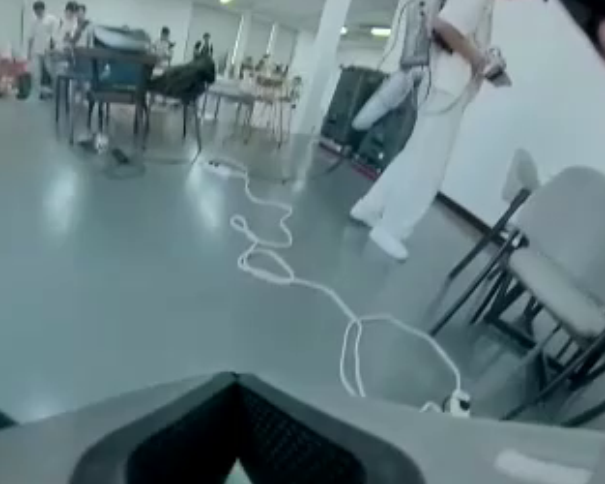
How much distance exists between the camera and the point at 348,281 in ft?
3.92

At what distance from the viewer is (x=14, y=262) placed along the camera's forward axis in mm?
649

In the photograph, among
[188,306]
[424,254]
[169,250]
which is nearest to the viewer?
[188,306]

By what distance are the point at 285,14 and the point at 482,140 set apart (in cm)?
401.0

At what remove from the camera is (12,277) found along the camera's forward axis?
60.6 cm

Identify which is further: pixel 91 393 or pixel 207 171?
pixel 207 171

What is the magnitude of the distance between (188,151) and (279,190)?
746 mm

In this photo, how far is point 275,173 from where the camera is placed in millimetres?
2018

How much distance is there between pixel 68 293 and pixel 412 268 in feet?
4.79

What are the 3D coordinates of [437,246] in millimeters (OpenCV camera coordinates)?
(844, 33, 1822)

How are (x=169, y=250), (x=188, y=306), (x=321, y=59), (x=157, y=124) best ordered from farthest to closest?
(x=321, y=59) → (x=157, y=124) → (x=169, y=250) → (x=188, y=306)

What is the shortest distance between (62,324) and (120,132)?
1.86 meters

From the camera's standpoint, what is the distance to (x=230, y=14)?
4396mm

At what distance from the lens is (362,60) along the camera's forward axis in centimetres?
569.2

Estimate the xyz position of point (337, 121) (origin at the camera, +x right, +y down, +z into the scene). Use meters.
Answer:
(0.431, -1.367, 3.241)

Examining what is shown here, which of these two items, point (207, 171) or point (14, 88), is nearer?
point (207, 171)

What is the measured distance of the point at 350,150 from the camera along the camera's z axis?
10.242 feet

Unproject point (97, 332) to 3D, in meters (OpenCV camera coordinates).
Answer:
(-0.521, 0.246, 0.624)

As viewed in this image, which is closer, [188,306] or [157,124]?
[188,306]

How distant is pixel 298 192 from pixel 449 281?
0.99 m

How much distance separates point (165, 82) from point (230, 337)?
69.68 inches

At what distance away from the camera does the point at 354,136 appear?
3067mm

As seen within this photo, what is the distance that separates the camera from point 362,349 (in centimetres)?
91.8
